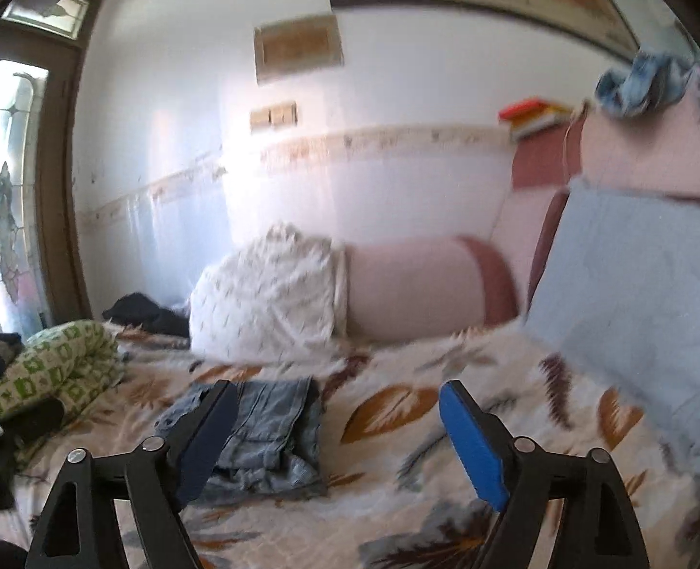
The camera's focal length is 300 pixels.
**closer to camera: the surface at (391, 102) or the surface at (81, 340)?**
surface at (81, 340)

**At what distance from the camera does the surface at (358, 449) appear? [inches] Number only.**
13.6

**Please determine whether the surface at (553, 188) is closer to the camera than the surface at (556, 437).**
No

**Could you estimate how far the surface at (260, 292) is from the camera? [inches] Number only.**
25.8

